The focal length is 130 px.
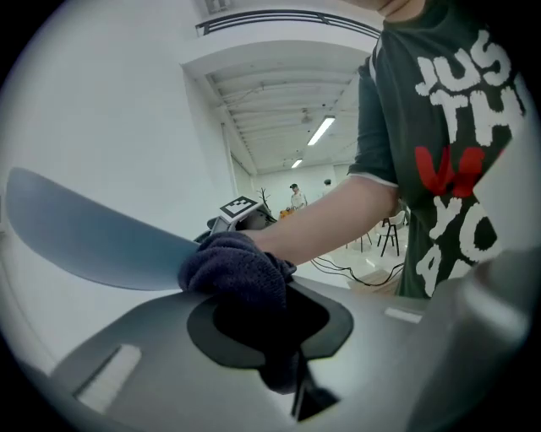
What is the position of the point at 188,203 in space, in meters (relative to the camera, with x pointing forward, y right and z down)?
(0.697, -0.489, -0.064)

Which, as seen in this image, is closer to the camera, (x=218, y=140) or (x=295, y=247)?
(x=295, y=247)

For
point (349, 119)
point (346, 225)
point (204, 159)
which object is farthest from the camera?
point (349, 119)

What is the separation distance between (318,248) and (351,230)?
57 millimetres

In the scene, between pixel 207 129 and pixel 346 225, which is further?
pixel 207 129

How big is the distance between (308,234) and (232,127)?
2.32 metres

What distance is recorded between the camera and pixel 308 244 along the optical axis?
0.17 metres

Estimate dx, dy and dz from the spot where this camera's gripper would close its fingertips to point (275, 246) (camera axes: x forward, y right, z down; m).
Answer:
(0.057, 0.001, -0.010)

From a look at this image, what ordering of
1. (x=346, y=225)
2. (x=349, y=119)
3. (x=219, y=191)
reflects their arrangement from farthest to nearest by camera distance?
(x=349, y=119) → (x=219, y=191) → (x=346, y=225)

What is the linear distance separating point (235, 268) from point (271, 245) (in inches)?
3.76

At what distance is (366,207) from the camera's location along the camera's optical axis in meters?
0.16

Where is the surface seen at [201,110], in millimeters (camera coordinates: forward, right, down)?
(973, -671, -1048)

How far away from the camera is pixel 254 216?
0.651 ft

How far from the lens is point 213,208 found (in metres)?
1.06

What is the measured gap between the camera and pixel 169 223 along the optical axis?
1.697 ft

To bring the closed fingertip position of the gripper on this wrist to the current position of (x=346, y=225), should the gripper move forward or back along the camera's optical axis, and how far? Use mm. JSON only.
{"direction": "forward", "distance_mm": 56}

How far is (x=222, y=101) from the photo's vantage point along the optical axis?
1291 mm

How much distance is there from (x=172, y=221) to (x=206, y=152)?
81.3 cm

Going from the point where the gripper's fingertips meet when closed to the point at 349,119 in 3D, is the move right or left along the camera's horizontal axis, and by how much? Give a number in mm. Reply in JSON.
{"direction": "right", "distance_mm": 1713}

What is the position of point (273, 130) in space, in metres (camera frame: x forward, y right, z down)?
(2.426, 0.104, -1.797)

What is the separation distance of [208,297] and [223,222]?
0.13 meters

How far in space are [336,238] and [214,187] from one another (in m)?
1.18

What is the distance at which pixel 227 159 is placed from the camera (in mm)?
1729

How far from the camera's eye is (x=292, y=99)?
1591mm

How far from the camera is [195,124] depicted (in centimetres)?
85.5

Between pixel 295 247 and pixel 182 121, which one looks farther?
pixel 182 121

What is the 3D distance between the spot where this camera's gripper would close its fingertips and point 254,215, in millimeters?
107
